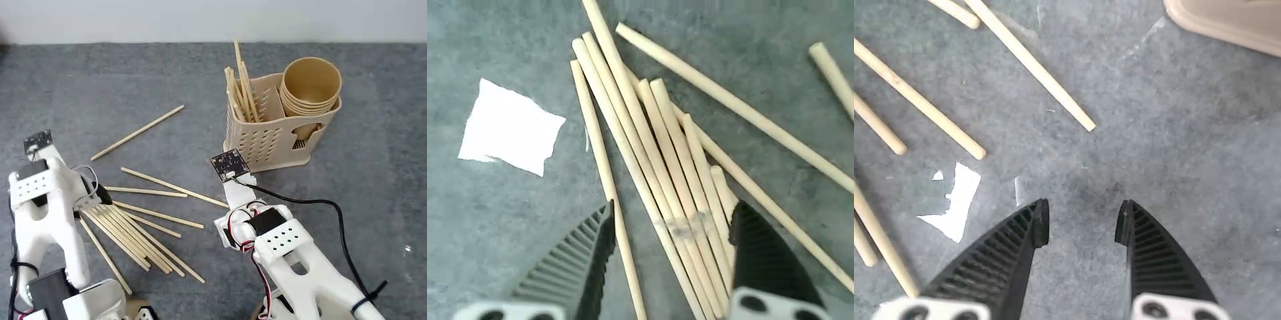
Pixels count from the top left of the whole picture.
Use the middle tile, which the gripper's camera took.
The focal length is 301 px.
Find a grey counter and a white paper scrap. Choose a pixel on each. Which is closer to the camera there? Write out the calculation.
Grey counter: pixel (494, 220), depth ≈ 15.9 cm
White paper scrap: pixel (510, 127), depth ≈ 13.2 cm
Compare the depths: 13.2 < 15.9
Answer: white paper scrap
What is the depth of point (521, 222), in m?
0.16
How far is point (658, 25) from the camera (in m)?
0.12
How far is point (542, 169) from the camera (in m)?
0.14
